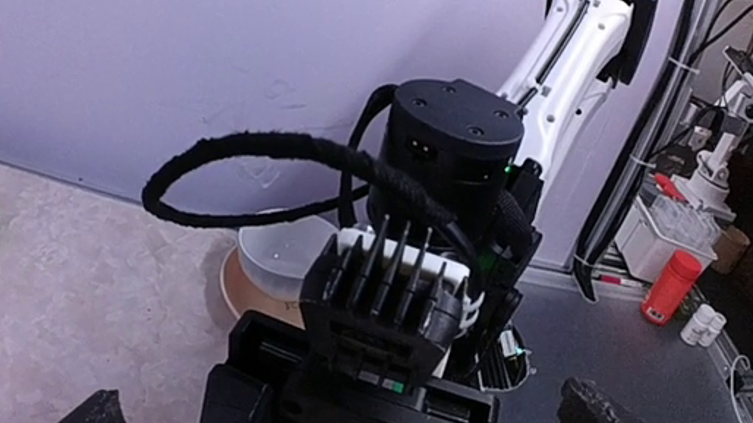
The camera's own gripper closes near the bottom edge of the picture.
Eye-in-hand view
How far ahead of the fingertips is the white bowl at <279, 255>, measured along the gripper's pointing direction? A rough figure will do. ~14 inches
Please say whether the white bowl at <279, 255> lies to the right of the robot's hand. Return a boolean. False
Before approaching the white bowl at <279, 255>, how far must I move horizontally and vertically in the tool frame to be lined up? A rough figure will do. 2 inches left, 9 inches down
